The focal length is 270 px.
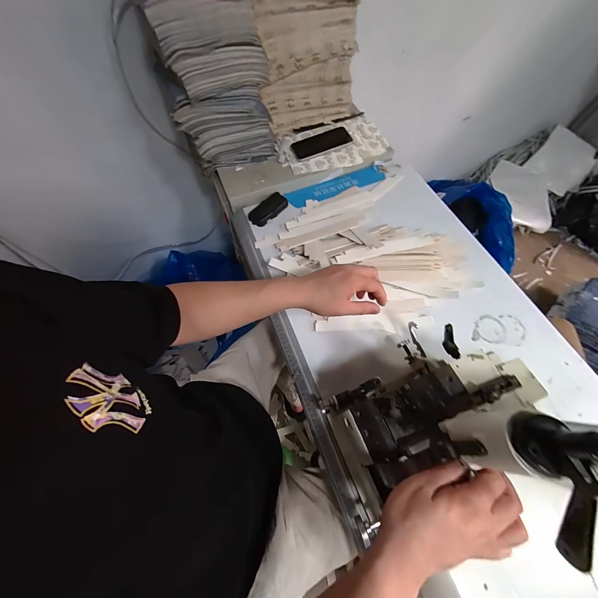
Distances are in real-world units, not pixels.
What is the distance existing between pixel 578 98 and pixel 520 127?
0.27 metres

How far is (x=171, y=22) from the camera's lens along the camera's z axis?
1.518 feet

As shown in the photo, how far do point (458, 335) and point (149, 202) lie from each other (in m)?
1.16

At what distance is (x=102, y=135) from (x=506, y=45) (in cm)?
147.3

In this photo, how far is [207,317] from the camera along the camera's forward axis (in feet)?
1.30

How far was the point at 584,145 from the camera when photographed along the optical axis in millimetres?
1328

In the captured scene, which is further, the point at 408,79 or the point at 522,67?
the point at 522,67

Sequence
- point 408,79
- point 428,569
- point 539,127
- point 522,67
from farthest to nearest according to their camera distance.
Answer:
1. point 539,127
2. point 522,67
3. point 408,79
4. point 428,569

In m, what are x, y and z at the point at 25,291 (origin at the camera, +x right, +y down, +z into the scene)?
(-0.257, -0.007, 0.253)

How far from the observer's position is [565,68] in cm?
115.8

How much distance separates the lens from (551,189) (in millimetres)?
1428

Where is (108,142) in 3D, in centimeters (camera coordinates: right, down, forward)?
(-62.3, -51.2, 87.7)

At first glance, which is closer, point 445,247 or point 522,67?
point 445,247

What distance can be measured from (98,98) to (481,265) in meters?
1.08

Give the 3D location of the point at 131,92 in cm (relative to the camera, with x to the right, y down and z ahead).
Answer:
(-45.3, -56.1, 72.9)

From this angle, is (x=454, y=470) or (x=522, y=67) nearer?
(x=454, y=470)

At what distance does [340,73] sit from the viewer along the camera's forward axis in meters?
0.67

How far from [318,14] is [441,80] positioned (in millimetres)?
754

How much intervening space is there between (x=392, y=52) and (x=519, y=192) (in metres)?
1.05

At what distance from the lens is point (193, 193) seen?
3.535ft

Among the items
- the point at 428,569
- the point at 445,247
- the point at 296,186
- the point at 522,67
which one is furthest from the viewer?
the point at 522,67

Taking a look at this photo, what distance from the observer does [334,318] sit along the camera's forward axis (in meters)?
0.56

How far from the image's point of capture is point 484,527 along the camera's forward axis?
257 mm
